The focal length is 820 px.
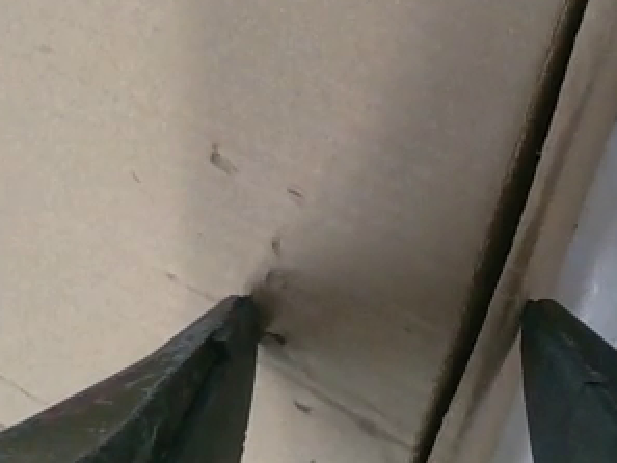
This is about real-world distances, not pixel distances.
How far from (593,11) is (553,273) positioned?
0.07 meters

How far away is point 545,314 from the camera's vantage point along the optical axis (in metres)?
0.13

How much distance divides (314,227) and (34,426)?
64mm

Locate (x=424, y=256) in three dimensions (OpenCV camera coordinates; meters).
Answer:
(0.020, 0.004, 0.135)

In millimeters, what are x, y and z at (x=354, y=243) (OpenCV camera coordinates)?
(8, 2, 141)

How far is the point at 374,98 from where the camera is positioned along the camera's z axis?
0.13 m

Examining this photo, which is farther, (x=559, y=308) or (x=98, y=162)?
(x=98, y=162)

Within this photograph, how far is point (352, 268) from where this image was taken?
143 mm

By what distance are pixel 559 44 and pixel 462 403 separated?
0.216 ft

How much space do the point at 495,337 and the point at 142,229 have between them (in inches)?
2.81

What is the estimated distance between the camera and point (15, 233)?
18.1 cm

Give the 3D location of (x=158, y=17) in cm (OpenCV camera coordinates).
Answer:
(-2.6, -3.8, 14.8)

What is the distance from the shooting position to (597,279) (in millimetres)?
174

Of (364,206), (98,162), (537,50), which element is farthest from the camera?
(98,162)

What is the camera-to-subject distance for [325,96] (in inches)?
5.33

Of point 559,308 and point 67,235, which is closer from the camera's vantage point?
point 559,308

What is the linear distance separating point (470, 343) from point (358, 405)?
0.03 meters

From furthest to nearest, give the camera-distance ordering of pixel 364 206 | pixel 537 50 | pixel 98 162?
1. pixel 98 162
2. pixel 364 206
3. pixel 537 50

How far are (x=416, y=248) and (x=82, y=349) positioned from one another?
8.4cm

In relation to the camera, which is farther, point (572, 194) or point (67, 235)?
point (67, 235)

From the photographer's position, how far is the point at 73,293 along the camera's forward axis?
17.8 cm

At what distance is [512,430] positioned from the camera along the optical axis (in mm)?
197

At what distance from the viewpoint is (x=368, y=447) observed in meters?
0.15
